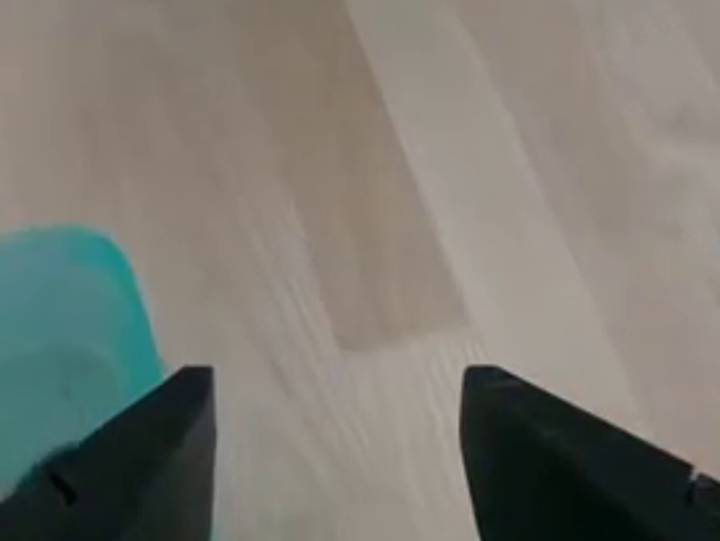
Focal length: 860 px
Input: Checking: how far is the point at (563,270) from my camera right now? I need it in centimetres.
Output: 31.6 cm
Input: Checking: how far is the point at (531,246) from my camera right now? I need it in centimetres.
Output: 31.7 cm
Input: Using depth, how far is the point at (563,270) from the point at (447,394)? I need it in centimetres.
Output: 6.6 cm
Input: What is the direct line distance between the point at (357,112) and the point at (613,246)? I need it in centimetres.
Output: 10.6 cm
Input: How far is the point at (647,415) from me, looking through this camera? I need it in centimetres.
Output: 30.2 cm
Input: Work out how far the point at (267,67) is from the camera's viewpoint. I need it in centimetres.
Output: 32.2 cm
